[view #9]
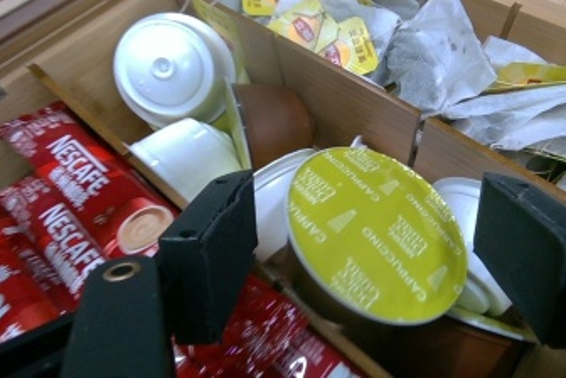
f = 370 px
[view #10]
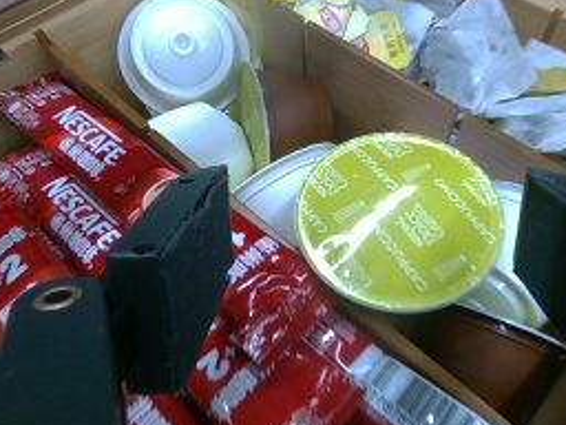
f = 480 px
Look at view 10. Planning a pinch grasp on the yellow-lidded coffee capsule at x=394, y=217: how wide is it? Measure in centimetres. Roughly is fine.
5

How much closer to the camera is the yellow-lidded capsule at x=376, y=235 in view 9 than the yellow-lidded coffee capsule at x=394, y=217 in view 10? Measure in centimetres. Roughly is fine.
3

